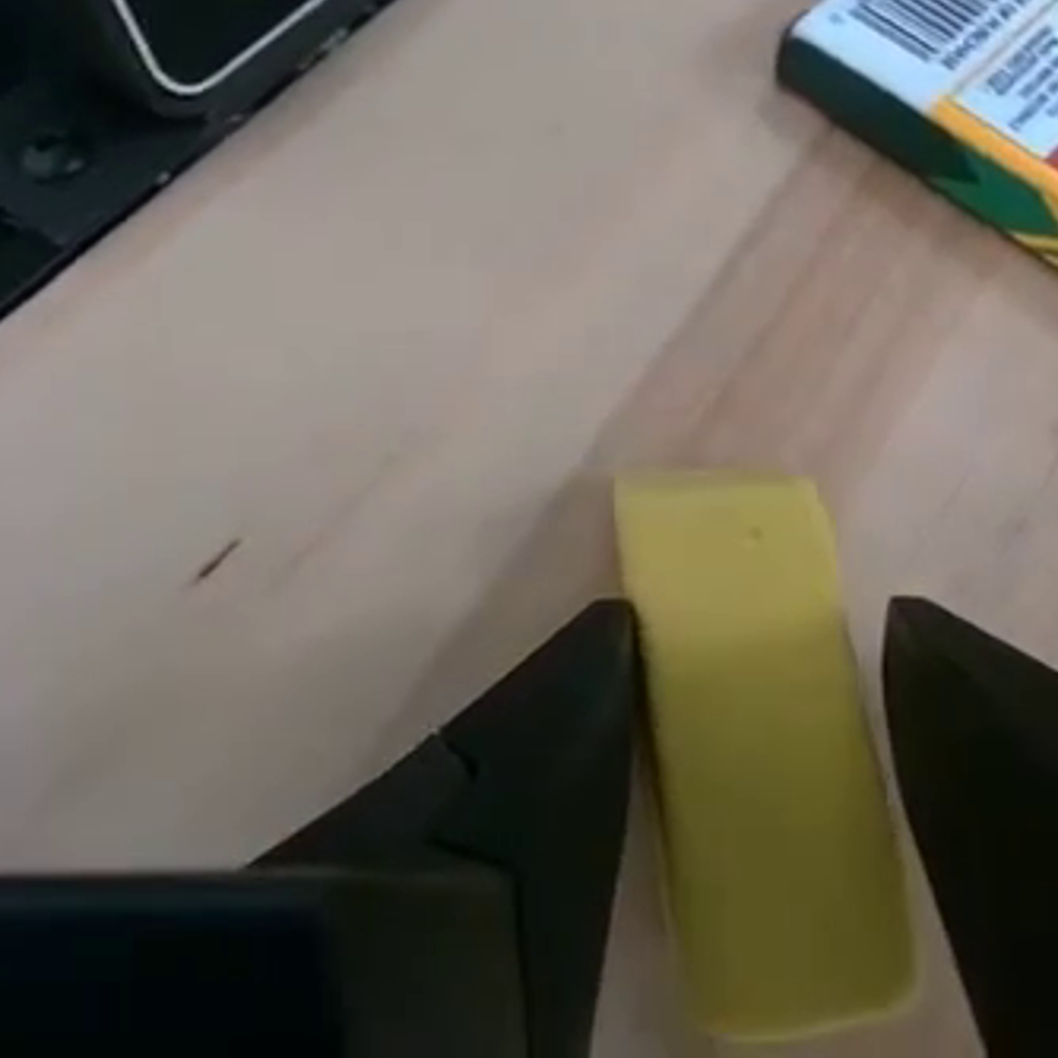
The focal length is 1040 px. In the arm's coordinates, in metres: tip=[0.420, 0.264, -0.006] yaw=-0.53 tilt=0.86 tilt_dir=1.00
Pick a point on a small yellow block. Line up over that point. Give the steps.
Small yellow block: at (764, 749)
Spot straight below the gripper: (779, 653)
Offset right in the picture ≈ -0.003 m
Offset up in the picture ≈ -0.011 m
Picture right, in the arm's axes = (cos(yaw), sin(yaw)) = (cos(-0.53), sin(-0.53)) = (0.863, -0.506)
Picture up, in the arm's axes = (-sin(yaw), cos(yaw)) = (0.506, 0.863)
Move = offset right × picture right + offset up × picture up = -0.003 × (0.863, -0.506) + (-0.011) × (0.506, 0.863) = (-0.008, -0.008) m
Goal = tip + move = (0.420, 0.264) + (-0.008, -0.008) = (0.412, 0.256) m
Length of the move = √((-0.008)² + (-0.008)²) = 0.011 m
Lined up before the move (within 0.02 m)? 0.011 < 0.02, so yes
